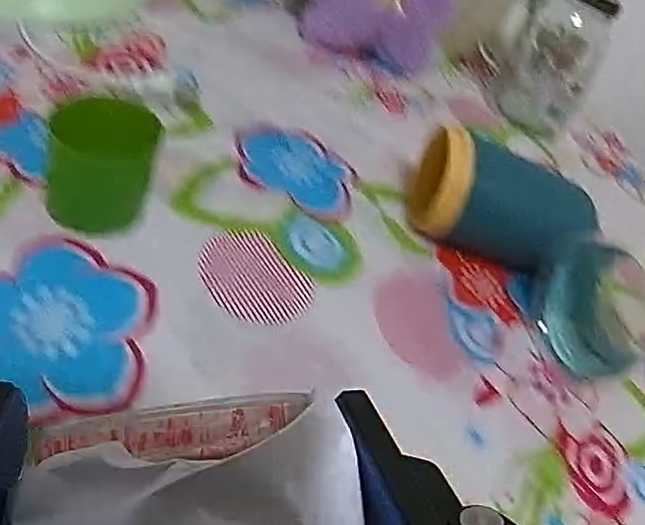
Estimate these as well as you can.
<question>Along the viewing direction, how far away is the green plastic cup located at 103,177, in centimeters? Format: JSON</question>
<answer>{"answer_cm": 24.3}</answer>
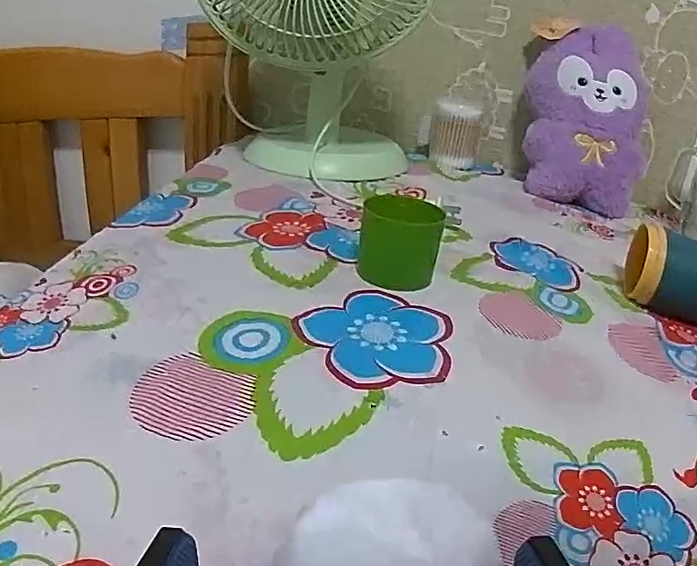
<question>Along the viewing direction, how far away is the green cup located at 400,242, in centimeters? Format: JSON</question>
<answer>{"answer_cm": 33.2}</answer>
